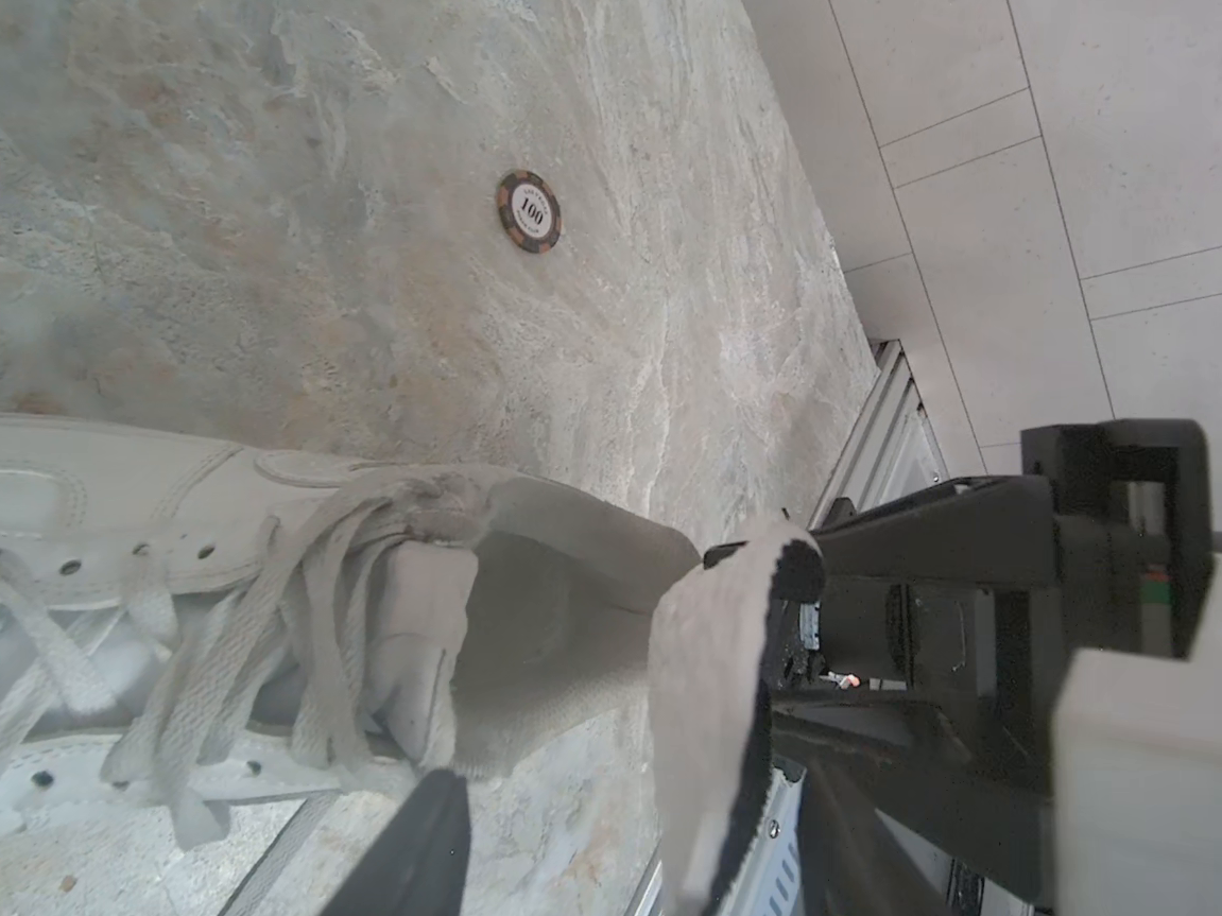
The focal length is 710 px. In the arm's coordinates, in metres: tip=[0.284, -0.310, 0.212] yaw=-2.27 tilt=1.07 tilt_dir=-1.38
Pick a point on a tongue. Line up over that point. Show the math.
Tongue: at (423, 633)
Where the gripper would land: (359, 731)
Error right in the image ~ 0.008 m
Error up in the image ~ 0.017 m
Image right, in the arm's axes = (cos(yaw), sin(yaw)) = (cos(-2.27), sin(-2.27)) = (-0.644, -0.765)
Image up, in the arm's axes = (-sin(yaw), cos(yaw)) = (0.765, -0.644)
Move = error right * image right + error up * image up = 0.008 * (-0.644, -0.765) + 0.017 * (0.765, -0.644) = (0.008, -0.017) m
Target = tip + move = (0.284, -0.310) + (0.008, -0.017) = (0.292, -0.327) m
Distance to move = sqrt(0.008**2 + (-0.017)**2) = 0.019 m
Already lined up (within 0.02 m)? 0.019 < 0.02, so yes
